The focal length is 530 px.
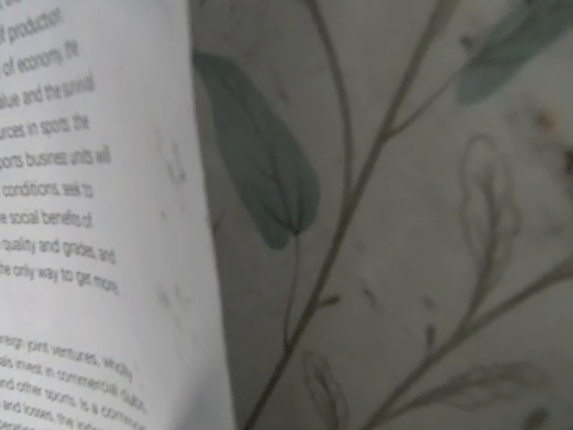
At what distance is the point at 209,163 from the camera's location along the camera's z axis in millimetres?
84

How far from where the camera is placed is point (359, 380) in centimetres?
8.2

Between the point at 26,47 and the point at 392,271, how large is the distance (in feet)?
0.237

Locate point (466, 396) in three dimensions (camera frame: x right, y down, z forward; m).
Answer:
(0.024, 0.024, 0.076)

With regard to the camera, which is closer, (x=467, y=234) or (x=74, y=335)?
(x=467, y=234)

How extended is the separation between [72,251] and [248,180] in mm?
39

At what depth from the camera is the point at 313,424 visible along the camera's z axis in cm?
8.6

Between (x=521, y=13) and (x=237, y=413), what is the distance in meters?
0.071

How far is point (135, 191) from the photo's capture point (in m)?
0.088

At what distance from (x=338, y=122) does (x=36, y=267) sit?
0.221 ft

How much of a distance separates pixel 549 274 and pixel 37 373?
99 millimetres

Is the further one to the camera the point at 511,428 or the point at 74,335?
the point at 74,335

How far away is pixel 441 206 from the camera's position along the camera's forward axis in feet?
0.239

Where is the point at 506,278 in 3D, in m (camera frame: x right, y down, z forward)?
(0.028, 0.008, 0.071)

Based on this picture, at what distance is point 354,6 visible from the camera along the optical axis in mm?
73

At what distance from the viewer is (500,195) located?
0.070 metres

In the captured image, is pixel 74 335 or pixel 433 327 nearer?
pixel 433 327

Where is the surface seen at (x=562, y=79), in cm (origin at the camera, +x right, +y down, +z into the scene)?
(3.1, -1.4, 6.5)

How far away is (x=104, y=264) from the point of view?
0.306 feet

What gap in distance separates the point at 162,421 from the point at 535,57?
0.260 ft

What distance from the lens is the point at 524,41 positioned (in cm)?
6.6
